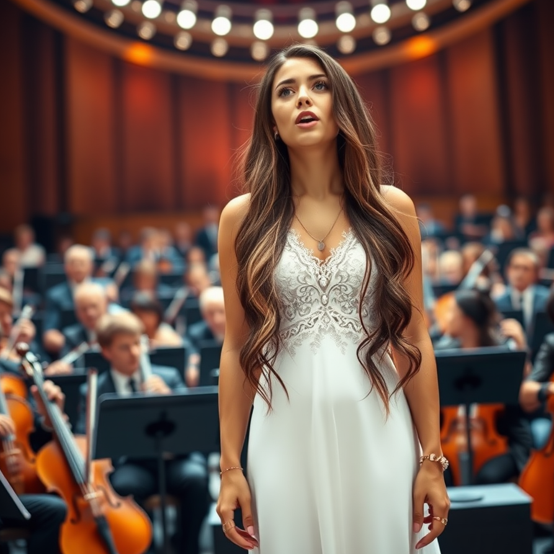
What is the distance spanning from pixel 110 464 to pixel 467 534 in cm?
158

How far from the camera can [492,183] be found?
12.1 m

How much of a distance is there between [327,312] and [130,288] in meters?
6.23

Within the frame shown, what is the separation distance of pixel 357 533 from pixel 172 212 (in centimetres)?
1189

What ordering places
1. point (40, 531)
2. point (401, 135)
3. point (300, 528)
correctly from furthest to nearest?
1. point (401, 135)
2. point (40, 531)
3. point (300, 528)

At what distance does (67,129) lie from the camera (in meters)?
11.6

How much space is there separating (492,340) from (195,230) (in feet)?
31.5

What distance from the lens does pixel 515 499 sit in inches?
107

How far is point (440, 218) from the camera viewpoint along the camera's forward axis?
41.4 feet

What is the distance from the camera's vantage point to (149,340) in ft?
15.5

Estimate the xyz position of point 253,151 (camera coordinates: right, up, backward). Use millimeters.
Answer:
(-52, 276, -1727)

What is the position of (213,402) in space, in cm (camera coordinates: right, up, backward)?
(-24, -48, -301)

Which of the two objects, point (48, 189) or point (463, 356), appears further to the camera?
point (48, 189)

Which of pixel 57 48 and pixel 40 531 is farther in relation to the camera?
pixel 57 48

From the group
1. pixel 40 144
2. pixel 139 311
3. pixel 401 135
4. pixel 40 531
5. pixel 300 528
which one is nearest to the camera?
pixel 300 528

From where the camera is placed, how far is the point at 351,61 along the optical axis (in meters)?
12.5

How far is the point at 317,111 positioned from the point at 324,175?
157 mm

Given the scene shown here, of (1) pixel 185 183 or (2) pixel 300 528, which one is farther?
(1) pixel 185 183

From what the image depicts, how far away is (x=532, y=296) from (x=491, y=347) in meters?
1.90

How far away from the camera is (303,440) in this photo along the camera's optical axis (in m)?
1.56

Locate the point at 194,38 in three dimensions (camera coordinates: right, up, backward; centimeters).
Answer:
(-125, 360, -1180)

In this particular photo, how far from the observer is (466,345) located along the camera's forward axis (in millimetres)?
3776

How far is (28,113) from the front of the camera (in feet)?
36.4
